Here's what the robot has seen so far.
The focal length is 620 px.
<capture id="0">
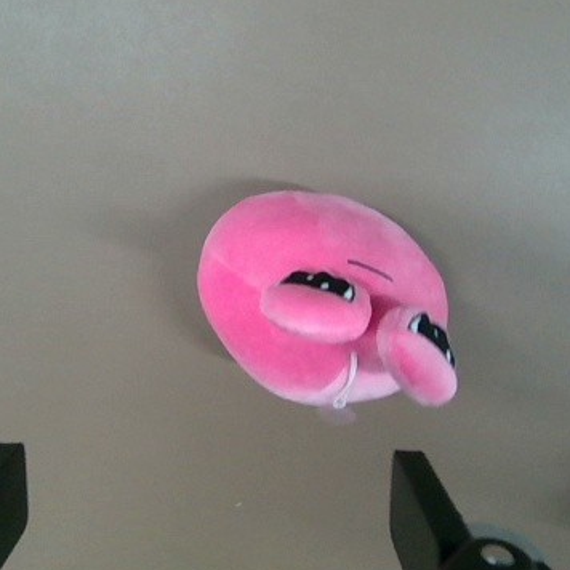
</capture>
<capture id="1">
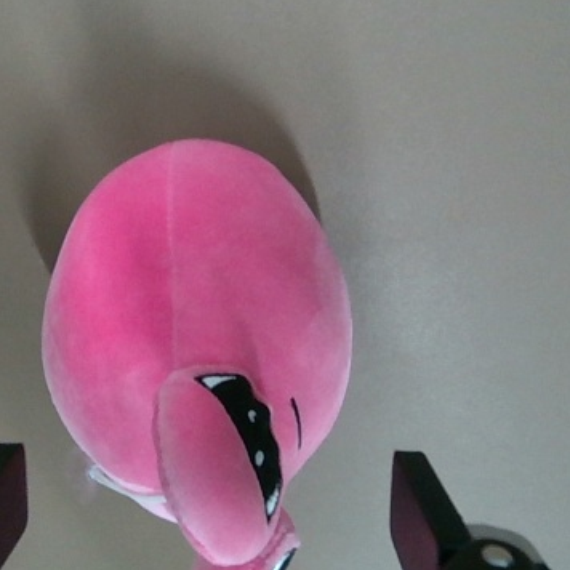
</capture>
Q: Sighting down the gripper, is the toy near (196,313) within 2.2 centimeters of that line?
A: No
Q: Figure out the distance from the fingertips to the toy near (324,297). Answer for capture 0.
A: 18.3 centimeters
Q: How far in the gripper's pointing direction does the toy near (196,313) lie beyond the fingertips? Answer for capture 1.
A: 6.0 centimeters
